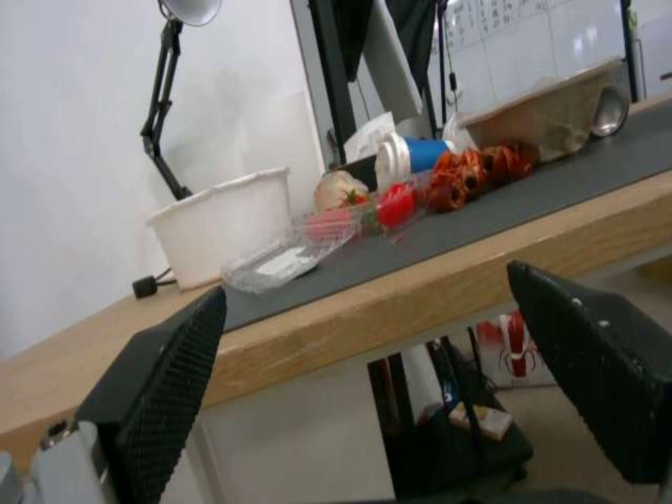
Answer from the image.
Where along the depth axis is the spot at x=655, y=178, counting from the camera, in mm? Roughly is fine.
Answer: about 218mm
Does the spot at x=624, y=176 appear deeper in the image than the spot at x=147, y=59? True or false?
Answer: false
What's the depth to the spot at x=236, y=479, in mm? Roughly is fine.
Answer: about 950mm
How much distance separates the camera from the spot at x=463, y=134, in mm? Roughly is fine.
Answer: about 583mm
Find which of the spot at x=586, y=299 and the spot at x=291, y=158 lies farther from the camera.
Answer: the spot at x=291, y=158
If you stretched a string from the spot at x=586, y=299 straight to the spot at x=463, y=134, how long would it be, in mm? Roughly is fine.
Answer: about 543mm
